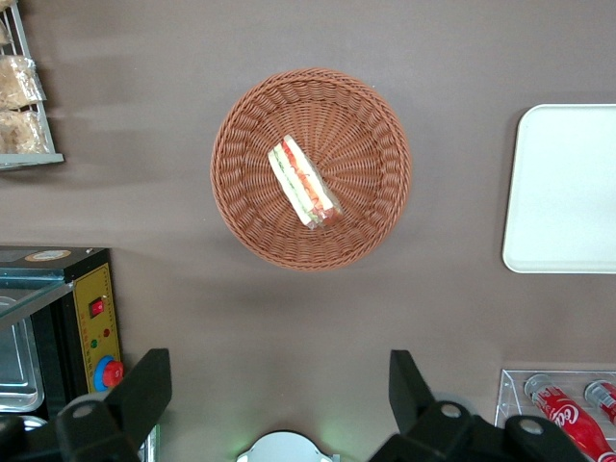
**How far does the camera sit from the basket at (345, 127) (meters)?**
0.571 m.

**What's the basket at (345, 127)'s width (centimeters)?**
29.1 cm.

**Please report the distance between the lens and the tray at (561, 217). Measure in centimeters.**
59.8 cm.

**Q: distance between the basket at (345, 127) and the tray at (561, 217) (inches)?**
14.9 in.

